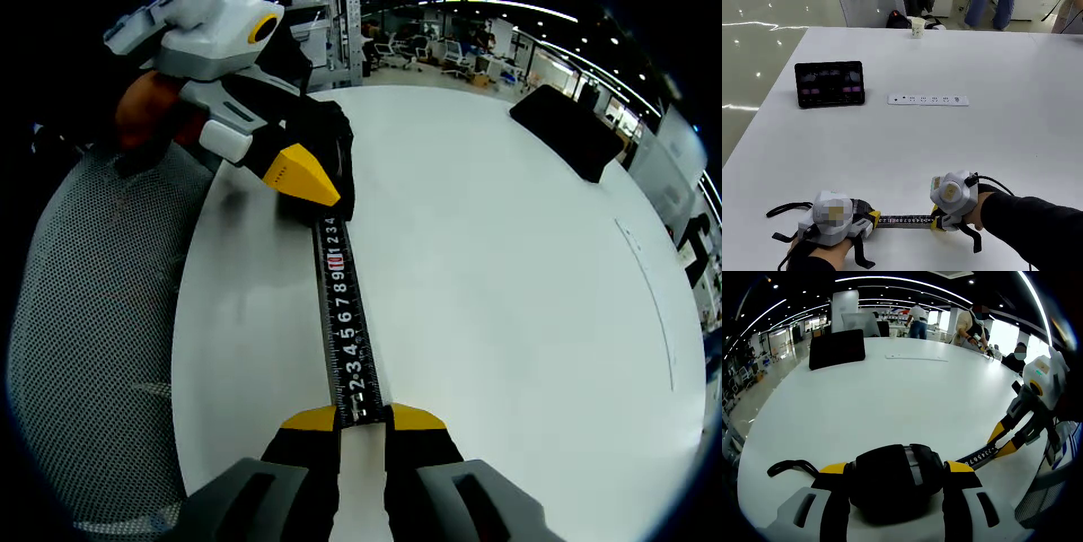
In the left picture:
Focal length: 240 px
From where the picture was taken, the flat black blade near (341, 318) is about 0.125 meters away.
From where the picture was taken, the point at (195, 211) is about 0.221 meters away.
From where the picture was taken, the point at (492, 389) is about 0.122 meters away.
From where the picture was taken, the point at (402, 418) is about 0.089 meters away.
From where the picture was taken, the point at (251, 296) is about 0.156 meters away.
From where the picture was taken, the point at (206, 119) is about 0.098 meters away.
